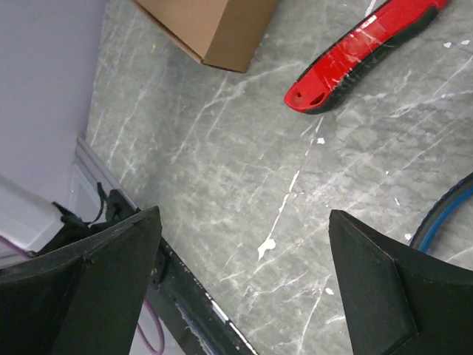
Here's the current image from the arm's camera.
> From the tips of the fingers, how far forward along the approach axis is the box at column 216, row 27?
8.3 in
